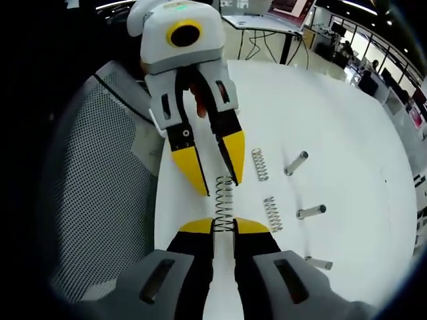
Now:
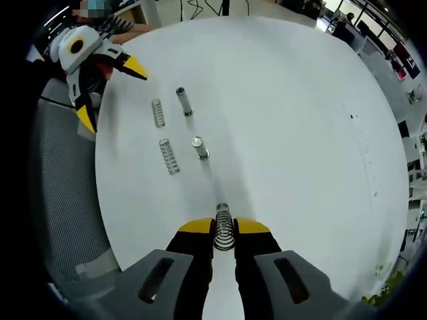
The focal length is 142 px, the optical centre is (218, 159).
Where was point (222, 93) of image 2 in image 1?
[312, 158]
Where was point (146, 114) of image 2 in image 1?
hidden
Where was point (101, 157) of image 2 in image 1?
[170, 192]
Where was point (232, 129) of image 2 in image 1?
[320, 195]
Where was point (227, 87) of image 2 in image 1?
[315, 153]
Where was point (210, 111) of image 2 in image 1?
[305, 174]
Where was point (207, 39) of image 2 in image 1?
[288, 92]
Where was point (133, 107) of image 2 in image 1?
hidden
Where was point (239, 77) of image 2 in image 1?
[322, 144]
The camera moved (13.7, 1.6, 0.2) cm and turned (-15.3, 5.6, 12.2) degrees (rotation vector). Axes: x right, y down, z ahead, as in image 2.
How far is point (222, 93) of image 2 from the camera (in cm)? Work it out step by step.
In image 1: (312, 158)
Lens distortion: too large to triangulate
Estimated depth ~ 22.5 cm
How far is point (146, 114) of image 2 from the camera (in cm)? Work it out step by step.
In image 1: hidden, so can't triangulate
Estimated depth ~ 21.9 cm
